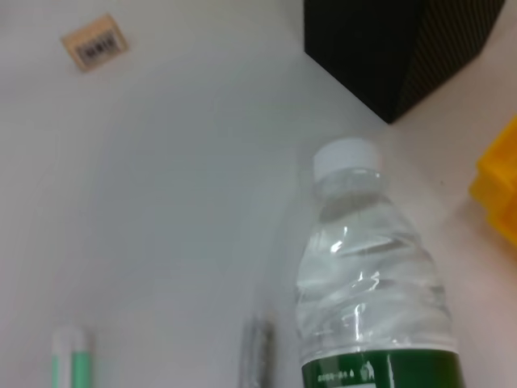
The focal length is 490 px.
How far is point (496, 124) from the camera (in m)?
0.26
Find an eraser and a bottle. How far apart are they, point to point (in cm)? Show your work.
Eraser: at (95, 41), depth ≈ 28.0 cm
Bottle: at (371, 283), depth ≈ 16.9 cm
Gap in the image plane ≈ 17.7 cm
Depth gap = 28.0 - 16.9 = 11.1 cm
Straight-line distance = √(gap in the image plane² + depth gap²) = √(17.7² + 11.1²) = 20.9 cm
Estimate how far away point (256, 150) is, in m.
0.26
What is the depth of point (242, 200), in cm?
25.0
